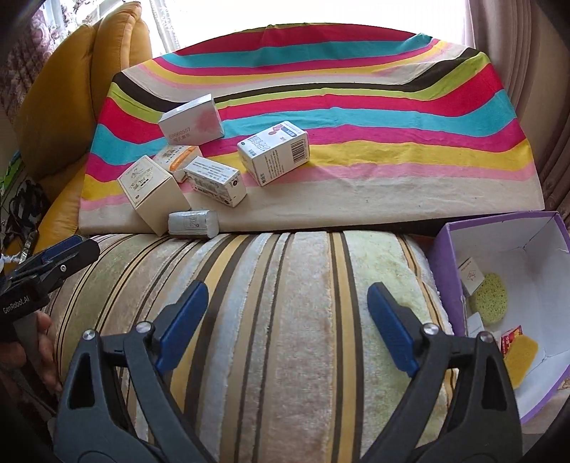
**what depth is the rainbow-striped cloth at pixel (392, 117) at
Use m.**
0.296 m from the camera.

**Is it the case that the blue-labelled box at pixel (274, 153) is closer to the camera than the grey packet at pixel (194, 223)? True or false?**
False.

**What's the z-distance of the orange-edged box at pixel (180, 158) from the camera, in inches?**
I'd say 9.7 in.

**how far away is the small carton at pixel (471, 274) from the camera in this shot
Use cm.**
That's 19.9 cm.

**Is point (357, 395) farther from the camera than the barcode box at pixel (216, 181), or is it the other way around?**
The barcode box at pixel (216, 181) is further away.

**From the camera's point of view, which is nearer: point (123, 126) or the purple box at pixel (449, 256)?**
The purple box at pixel (449, 256) is closer.

